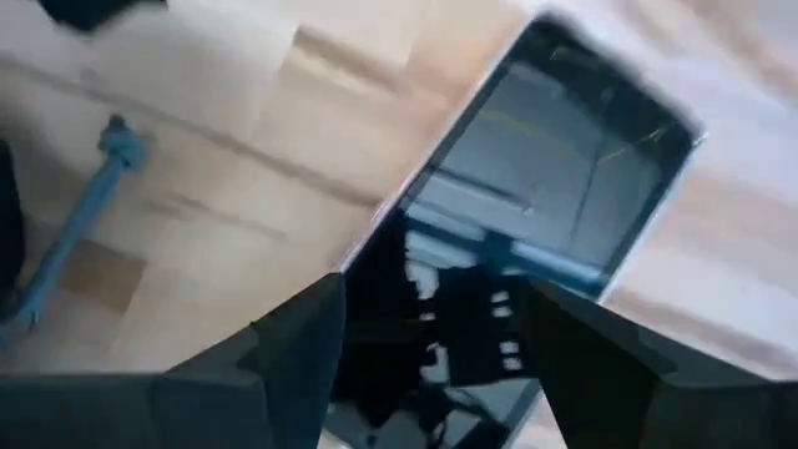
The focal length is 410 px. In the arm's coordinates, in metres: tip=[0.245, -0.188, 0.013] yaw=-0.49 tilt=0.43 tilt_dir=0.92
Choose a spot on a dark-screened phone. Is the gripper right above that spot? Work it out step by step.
Dark-screened phone: pixel (536, 187)
Where the gripper would land: (423, 286)
Gap right in the picture ≈ 0.039 m
Gap up in the picture ≈ 0.033 m
Picture right, in the arm's axes = (cos(yaw), sin(yaw)) = (cos(-0.49), sin(-0.49)) = (0.882, -0.471)
Picture up, in the arm's axes = (-sin(yaw), cos(yaw)) = (0.471, 0.882)
Move = gap right × picture right + gap up × picture up = 0.039 × (0.882, -0.471) + 0.033 × (0.471, 0.882) = (0.050, 0.011) m
Goal = tip + move = (0.245, -0.188) + (0.050, 0.011) = (0.295, -0.177) m
Length of the move = √(0.050² + 0.011²) = 0.051 m
Lined up (within 0.02 m)? 0.051 ≥ 0.02, so no
